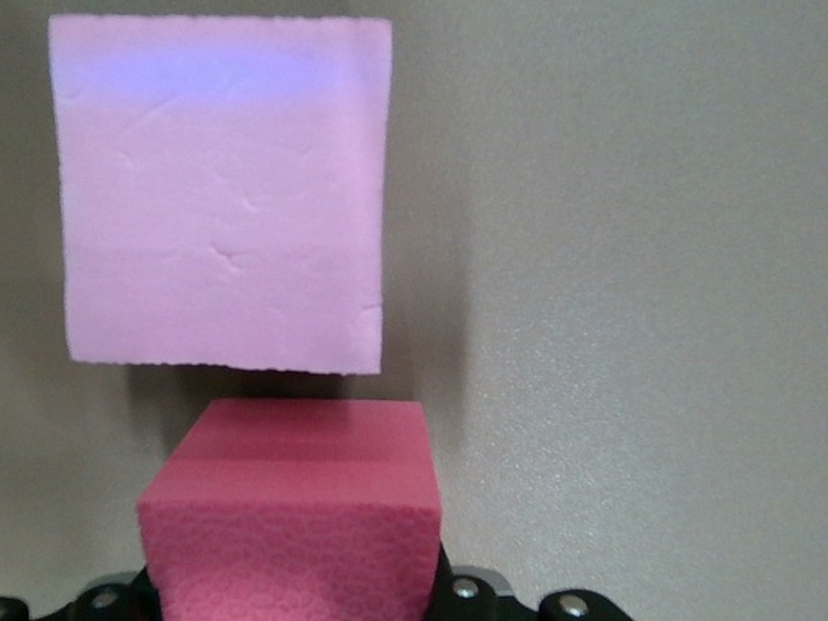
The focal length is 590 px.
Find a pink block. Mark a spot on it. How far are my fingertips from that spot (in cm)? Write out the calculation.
Where the fingertips would meet: pixel (308, 532), depth ≈ 16.4 cm
Pink block: pixel (291, 514), depth ≈ 11.3 cm
Forward = object depth - fingertip depth = 11.3 - 16.4 = -5.1 cm
Right of the fingertips ≈ 0.0 cm
Down from the fingertips ≈ -2.2 cm
Distance = sqrt(forward^2 + right^2 + down^2) = sqrt((-5.1)^2 + 0.0^2 + (-2.2)^2) = 5.6 cm
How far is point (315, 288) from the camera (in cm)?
10.9
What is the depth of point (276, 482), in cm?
12.0
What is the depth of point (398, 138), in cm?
16.0
